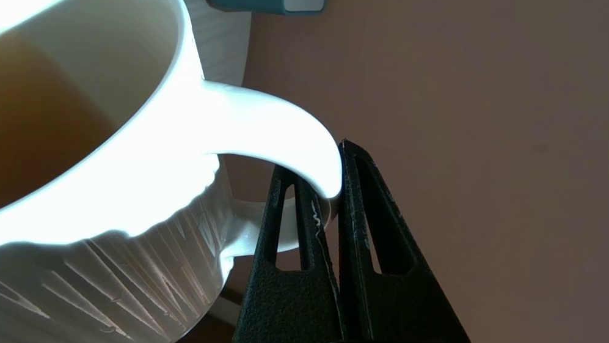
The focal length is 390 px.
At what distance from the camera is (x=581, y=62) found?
1.198 feet

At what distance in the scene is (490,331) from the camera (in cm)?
50.8

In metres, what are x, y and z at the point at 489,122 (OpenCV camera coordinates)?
(0.197, -0.052, 0.419)

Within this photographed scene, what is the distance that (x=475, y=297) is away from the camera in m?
0.500

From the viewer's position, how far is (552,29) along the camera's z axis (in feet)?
1.199

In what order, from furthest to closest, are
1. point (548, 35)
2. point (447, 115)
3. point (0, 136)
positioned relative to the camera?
1. point (447, 115)
2. point (548, 35)
3. point (0, 136)

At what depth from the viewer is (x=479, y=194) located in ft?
1.480

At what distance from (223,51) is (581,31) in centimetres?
36.0

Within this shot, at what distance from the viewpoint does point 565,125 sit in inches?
15.33

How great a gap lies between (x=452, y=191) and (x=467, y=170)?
31mm

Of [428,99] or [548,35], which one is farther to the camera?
[428,99]

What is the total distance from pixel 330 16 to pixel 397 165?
0.638ft

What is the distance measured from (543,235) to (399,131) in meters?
0.194

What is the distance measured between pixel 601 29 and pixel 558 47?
0.034m

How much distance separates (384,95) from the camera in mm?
458

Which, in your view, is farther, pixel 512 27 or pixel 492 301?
pixel 492 301

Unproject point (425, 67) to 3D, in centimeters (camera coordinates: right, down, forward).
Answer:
(13.1, -11.3, 42.7)

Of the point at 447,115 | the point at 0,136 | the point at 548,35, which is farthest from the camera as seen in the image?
the point at 447,115

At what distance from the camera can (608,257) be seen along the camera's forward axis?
16.38 inches

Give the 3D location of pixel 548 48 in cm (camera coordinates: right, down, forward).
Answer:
(23.2, -11.7, 37.2)

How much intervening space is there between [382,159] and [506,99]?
0.151 m

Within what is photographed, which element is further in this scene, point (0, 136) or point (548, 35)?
point (548, 35)

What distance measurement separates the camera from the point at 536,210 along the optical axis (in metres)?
0.431
